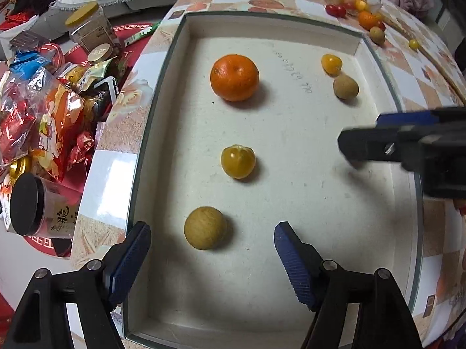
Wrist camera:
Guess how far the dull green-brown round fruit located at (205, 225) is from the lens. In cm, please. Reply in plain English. The estimated depth of the dull green-brown round fruit located at (205, 225) from the camera is 11.3 cm.
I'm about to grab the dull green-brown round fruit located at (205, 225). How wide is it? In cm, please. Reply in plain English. To fit around the dull green-brown round fruit located at (205, 225), the fingers should spread 2.7 cm.
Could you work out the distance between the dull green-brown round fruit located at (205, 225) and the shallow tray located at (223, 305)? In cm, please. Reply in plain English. The distance from the dull green-brown round fruit located at (205, 225) to the shallow tray located at (223, 305) is 6.2 cm.
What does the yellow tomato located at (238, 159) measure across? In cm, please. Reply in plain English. Edge to edge, the yellow tomato located at (238, 159) spans 2.3 cm.
